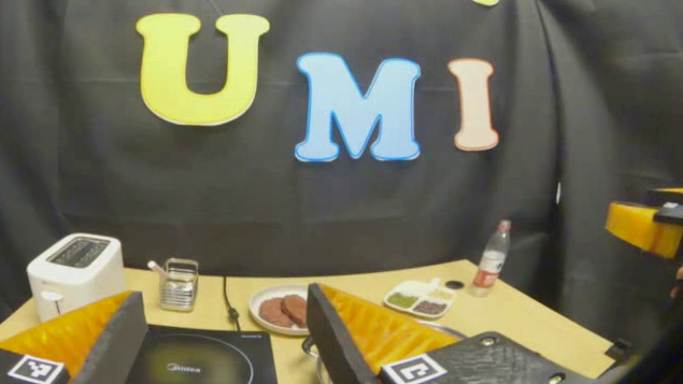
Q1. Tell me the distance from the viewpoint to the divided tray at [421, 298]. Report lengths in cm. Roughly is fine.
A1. 86 cm.

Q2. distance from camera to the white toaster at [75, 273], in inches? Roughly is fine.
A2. 17 in.

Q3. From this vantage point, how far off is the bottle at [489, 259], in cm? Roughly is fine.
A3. 89 cm.

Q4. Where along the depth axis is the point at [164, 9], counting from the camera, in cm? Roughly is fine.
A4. 69 cm.

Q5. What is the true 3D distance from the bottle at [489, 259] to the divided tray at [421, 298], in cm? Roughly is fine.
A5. 22 cm.

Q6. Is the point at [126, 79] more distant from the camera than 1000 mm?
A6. Nope.

